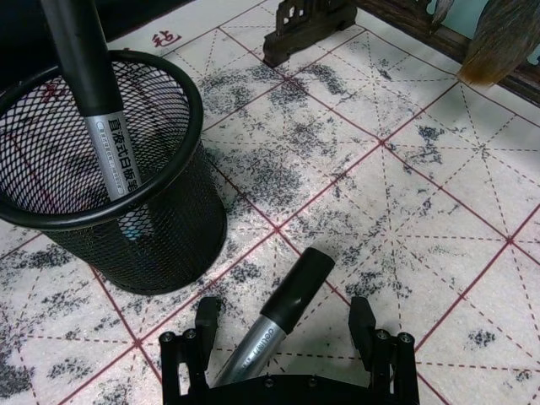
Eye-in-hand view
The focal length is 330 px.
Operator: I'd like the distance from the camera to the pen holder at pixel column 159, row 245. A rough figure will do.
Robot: 14 cm
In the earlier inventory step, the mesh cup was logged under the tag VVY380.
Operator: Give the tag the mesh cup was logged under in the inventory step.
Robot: The mesh cup was logged under the tag VVY380.
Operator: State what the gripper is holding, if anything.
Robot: The gripper does not appear to be holding anything; its jaws are open on either side of a marker.
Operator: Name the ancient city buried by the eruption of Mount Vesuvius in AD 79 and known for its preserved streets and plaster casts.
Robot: Pompeii
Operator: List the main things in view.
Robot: Mesh cup, two markers, gridded mat, dark carved stand, brush tip, gripper jaws
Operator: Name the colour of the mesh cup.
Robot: The mesh cup is black.
